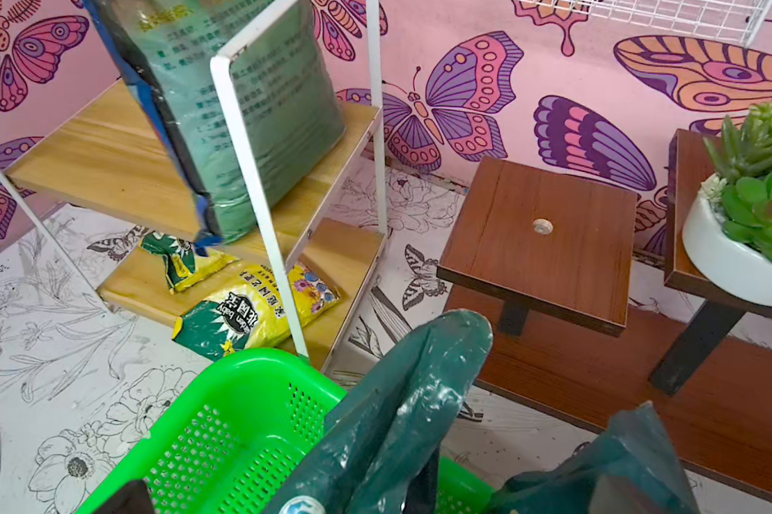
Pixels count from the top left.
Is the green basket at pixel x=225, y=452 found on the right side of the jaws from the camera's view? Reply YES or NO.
NO
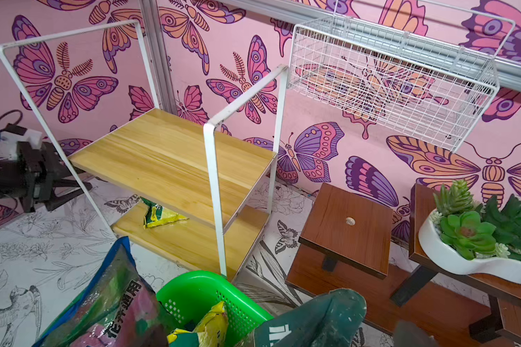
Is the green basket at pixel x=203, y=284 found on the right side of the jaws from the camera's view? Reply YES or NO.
NO
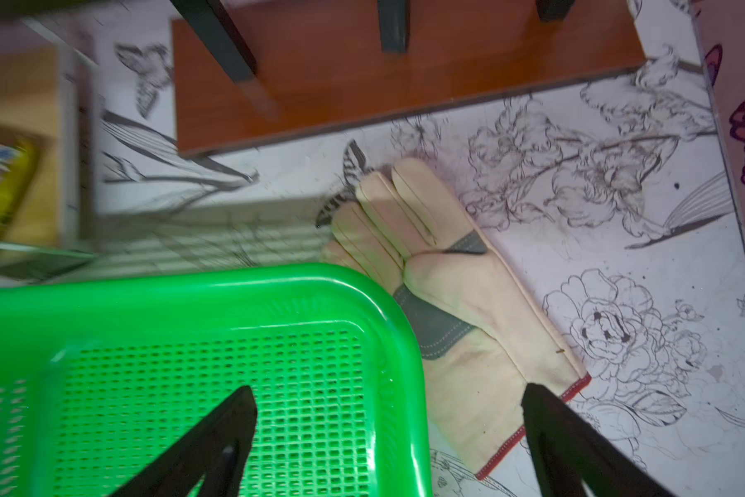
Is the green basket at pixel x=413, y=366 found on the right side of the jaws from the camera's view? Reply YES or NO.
YES
